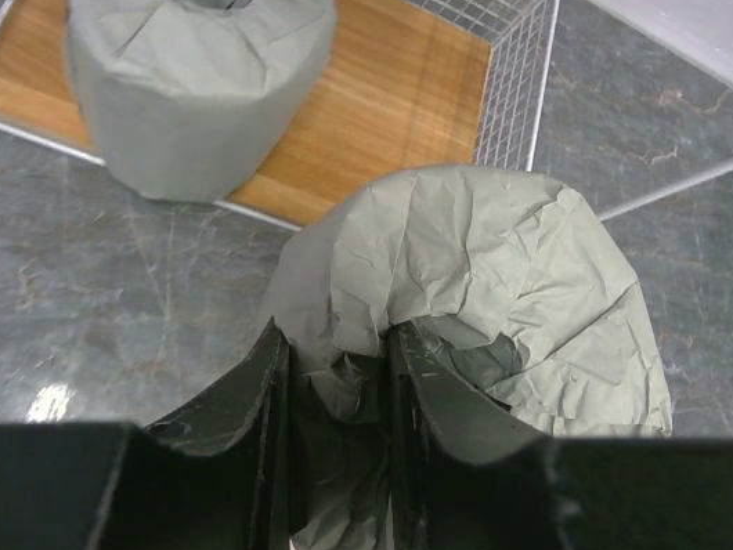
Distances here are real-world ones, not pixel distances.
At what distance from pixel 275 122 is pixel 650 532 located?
23.5 cm

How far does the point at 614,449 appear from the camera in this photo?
3.4 cm

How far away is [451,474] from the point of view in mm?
55

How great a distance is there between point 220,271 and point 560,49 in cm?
34.4

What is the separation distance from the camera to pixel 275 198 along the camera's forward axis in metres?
0.321

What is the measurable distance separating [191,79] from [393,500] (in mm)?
163

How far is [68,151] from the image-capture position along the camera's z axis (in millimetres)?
289

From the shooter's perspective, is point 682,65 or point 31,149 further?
point 682,65

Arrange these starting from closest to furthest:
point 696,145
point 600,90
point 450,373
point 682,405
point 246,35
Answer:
1. point 450,373
2. point 246,35
3. point 682,405
4. point 600,90
5. point 696,145

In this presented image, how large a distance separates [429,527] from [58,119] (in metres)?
0.297

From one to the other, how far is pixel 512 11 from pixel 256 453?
396mm

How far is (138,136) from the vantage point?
0.228 metres

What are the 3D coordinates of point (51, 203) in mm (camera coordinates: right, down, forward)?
(-169, -38, 284)

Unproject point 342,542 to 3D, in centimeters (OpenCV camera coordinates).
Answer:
(-0.5, 5.8, 11.7)

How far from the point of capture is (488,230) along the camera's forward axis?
0.128m

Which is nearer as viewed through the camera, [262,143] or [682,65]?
[262,143]

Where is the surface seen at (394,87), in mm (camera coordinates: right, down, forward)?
(19, -128, 367)

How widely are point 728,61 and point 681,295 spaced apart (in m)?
0.263

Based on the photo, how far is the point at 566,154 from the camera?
0.429m

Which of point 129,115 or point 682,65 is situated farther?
point 682,65

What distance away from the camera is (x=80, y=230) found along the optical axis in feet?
0.939

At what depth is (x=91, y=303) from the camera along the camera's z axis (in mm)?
281

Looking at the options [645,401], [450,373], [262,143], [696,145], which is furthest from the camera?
[696,145]
